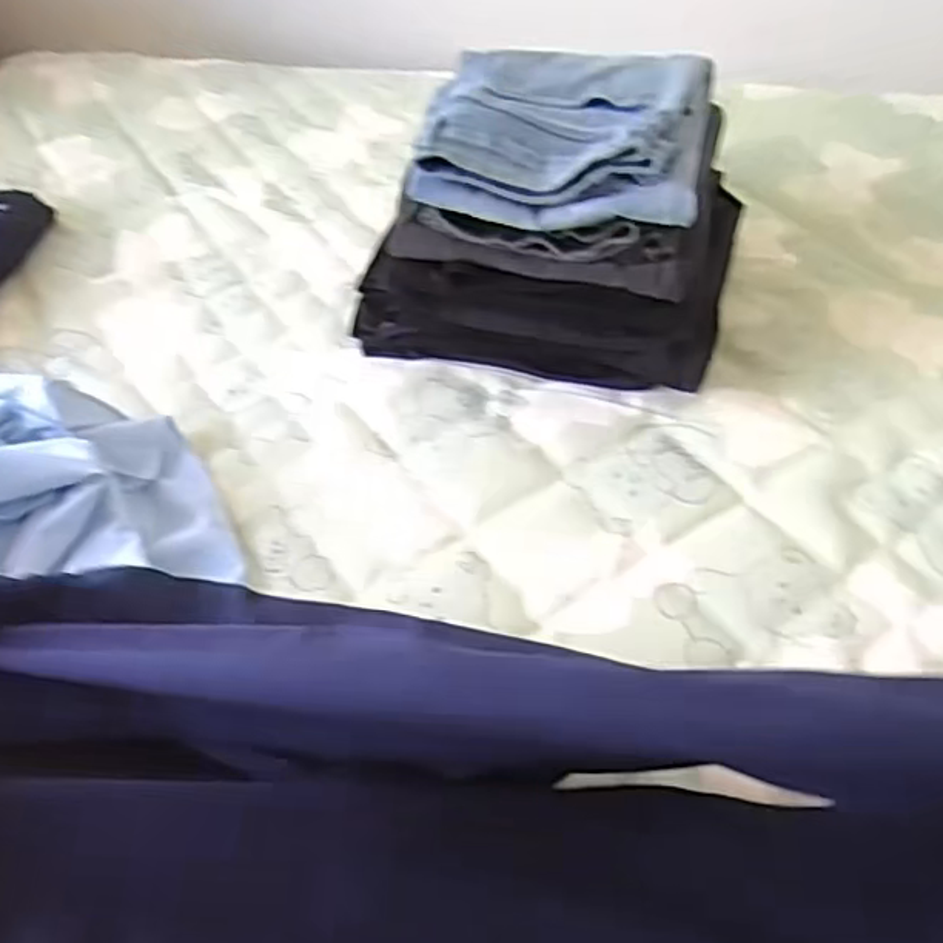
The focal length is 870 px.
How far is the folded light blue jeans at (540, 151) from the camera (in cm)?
76.1
